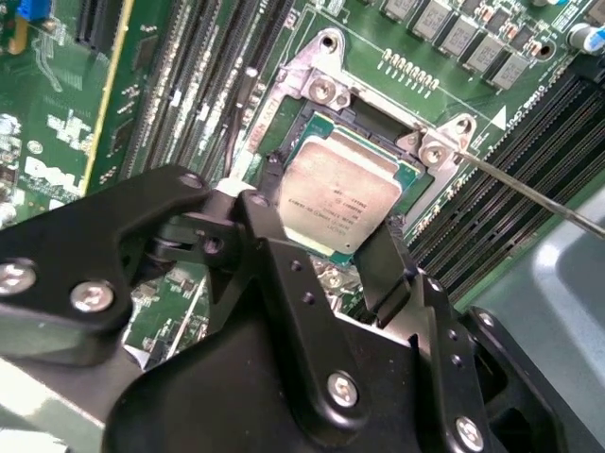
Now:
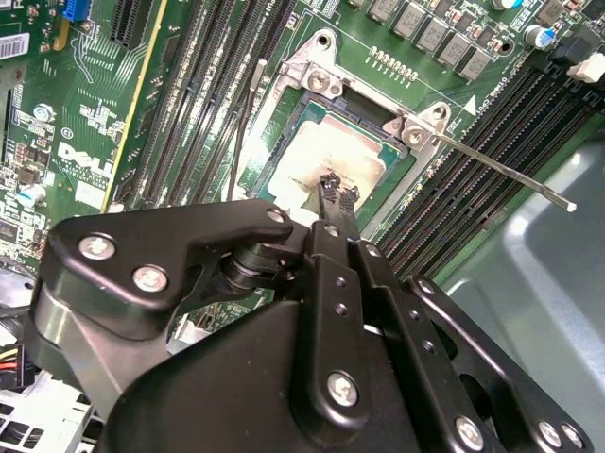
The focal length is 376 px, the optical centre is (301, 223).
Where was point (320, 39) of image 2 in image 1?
[325, 40]
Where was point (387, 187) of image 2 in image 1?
[401, 209]
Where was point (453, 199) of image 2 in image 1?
[476, 224]
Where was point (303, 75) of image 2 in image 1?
[304, 83]
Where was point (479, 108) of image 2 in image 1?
[510, 121]
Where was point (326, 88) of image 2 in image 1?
[331, 98]
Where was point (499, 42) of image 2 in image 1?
[538, 45]
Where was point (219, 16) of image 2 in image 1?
[205, 13]
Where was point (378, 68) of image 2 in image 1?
[392, 75]
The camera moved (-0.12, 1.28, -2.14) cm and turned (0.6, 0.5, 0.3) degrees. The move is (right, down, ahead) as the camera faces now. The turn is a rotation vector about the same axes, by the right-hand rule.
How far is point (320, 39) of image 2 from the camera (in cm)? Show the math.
Match in image 1: (325, 40)
Lens distortion: small
Without the rotation = (325, 40) rotated by (-0.6, -0.5, -0.3) degrees = (321, 45)
Parallax in y = 45 − 39 = 6 px, too small to triangulate
Depth ≈ 14.4 cm
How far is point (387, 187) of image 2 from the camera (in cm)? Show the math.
Match in image 1: (401, 209)
Lens distortion: small
Without the rotation = (401, 209) rotated by (-0.6, -0.5, -0.3) degrees = (397, 212)
Parallax in y = 212 − 187 = 25 px
Pixels from centre = 212 − 223 = -11 px
Depth = (focal length × move down − pixels from centre × move ahead) ÷ parallax = (376 × 1.28 − (-11) × (-2.14)) ÷ 25 = (481.28 − 23.54) ÷ 25 = 457.74 ÷ 25 = 18.3 cm
